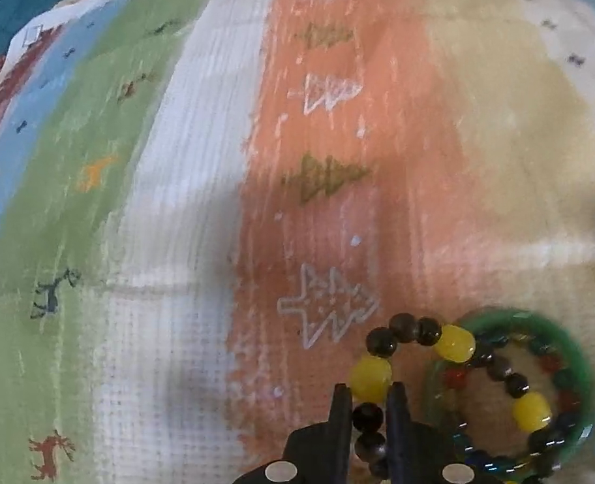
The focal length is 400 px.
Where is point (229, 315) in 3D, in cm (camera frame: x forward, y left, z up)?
(16.6, 2.9, -3.0)

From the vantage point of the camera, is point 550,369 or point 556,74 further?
point 556,74

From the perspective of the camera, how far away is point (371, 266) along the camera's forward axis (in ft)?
0.55

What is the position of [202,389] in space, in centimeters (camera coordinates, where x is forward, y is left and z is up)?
(15.0, 4.0, -5.7)

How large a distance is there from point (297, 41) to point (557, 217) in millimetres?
206

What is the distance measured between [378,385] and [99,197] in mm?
186

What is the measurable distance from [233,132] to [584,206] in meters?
0.19

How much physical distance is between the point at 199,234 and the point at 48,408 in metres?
0.11

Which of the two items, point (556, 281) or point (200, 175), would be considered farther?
point (200, 175)

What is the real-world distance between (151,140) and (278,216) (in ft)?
0.34

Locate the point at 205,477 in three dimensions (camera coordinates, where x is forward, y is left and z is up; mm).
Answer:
(131, 39, -87)

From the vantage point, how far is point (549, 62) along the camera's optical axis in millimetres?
228

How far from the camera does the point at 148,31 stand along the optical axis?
0.31 m

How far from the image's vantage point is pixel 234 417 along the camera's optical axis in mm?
143

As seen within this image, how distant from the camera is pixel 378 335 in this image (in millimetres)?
123

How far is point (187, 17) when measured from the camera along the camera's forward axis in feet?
1.02

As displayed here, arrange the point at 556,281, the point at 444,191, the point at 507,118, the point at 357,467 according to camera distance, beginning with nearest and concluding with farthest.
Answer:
the point at 357,467 < the point at 556,281 < the point at 444,191 < the point at 507,118

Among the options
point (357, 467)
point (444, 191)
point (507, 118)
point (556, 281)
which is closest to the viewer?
point (357, 467)

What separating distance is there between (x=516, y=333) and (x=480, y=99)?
144mm

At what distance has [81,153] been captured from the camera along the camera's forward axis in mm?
240

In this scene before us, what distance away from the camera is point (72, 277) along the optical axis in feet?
0.61

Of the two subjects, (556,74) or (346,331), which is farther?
(556,74)

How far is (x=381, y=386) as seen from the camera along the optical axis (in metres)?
0.11
